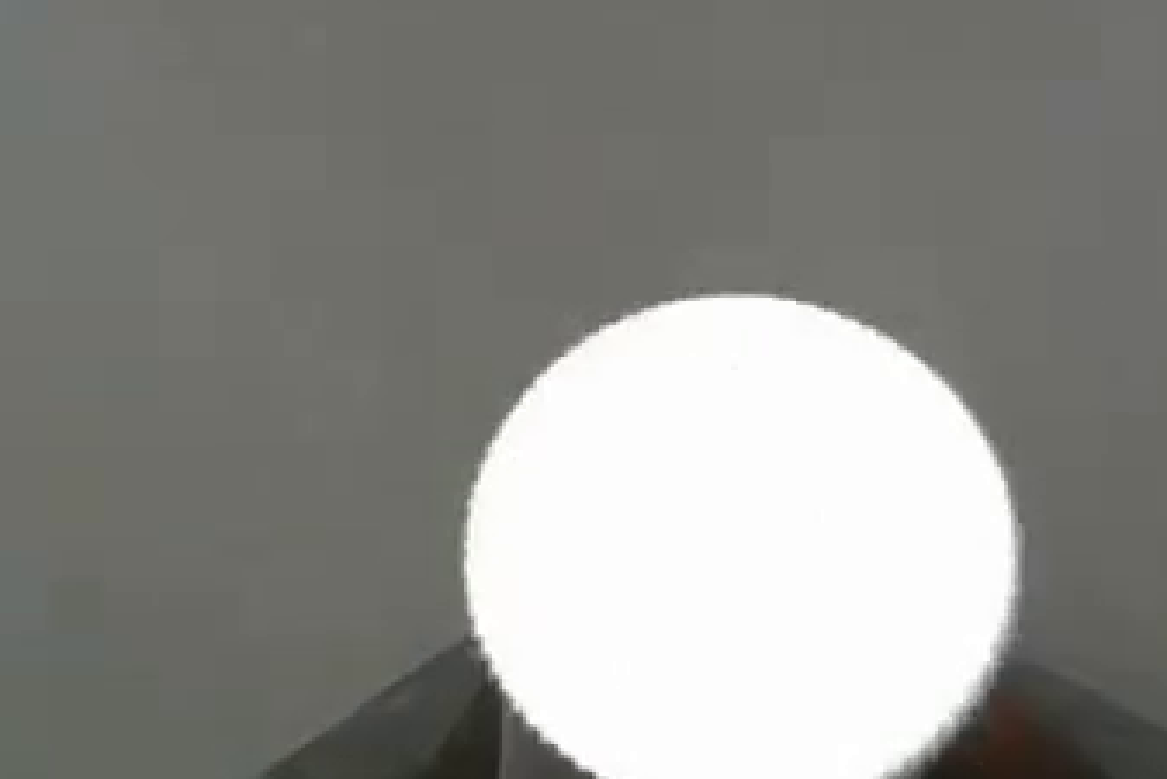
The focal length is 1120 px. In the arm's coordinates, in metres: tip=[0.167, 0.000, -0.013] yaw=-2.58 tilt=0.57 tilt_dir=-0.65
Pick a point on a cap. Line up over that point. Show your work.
Cap: at (746, 552)
Spot straight below the gripper: (715, 674)
Error right in the picture: about 0.007 m
Error up in the picture: about 0.009 m
Picture right, in the arm's axes = (cos(yaw), sin(yaw)) = (cos(-2.58), sin(-2.58)) = (-0.846, -0.533)
Picture up, in the arm's axes = (-sin(yaw), cos(yaw)) = (0.533, -0.846)
Move = error right * picture right + error up * picture up = 0.007 * (-0.846, -0.533) + 0.009 * (0.533, -0.846) = (-0.001, -0.011) m
Target = tip + move = (0.167, 0.000) + (-0.001, -0.011) = (0.166, -0.011) m
Distance to move = sqrt((-0.001)^2 + (-0.011)^2) = 0.011 m
Lined up to begin with (within 0.02 m)? 0.011 < 0.02, so yes
